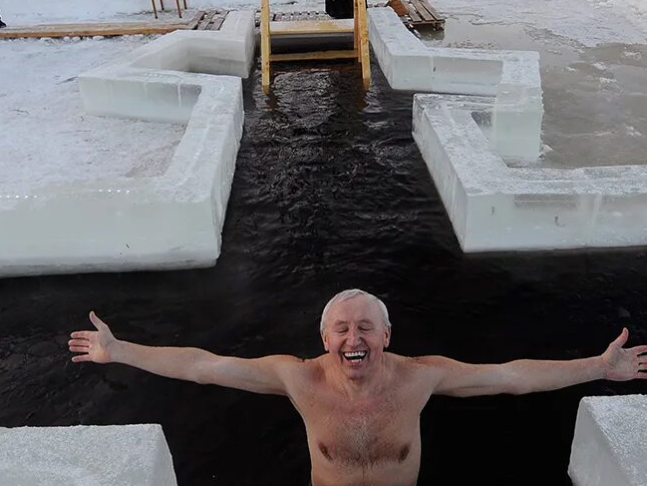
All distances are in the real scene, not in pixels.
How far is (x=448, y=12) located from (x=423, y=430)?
8.88 m

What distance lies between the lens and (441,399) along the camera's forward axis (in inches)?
131

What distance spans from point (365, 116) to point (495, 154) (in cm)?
195

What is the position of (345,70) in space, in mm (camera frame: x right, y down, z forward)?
(276, -2125, 8141)

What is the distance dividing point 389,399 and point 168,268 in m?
2.40

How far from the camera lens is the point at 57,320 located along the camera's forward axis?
402 centimetres

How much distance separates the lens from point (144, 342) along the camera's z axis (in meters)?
3.79

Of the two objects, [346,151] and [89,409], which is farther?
[346,151]

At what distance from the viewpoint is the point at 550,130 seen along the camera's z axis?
6.11 metres

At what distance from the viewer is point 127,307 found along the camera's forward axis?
4108 mm

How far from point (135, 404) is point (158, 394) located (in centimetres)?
12

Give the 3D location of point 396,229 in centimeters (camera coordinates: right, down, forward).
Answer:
(53, -10, 474)

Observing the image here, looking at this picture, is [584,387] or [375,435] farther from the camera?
[584,387]

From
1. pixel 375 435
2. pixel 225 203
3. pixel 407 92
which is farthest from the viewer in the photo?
pixel 407 92

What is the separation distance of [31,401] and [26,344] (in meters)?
0.51

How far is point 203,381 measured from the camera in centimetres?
279

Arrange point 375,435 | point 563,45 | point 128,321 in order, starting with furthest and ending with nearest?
1. point 563,45
2. point 128,321
3. point 375,435

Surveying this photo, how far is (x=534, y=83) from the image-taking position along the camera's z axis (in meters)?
6.12

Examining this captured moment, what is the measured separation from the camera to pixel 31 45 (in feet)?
30.2

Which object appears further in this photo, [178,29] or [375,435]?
[178,29]

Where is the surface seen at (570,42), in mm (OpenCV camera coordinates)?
(3335, -2697, 8786)

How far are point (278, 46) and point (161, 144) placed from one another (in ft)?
11.9

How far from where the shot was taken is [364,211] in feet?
16.3
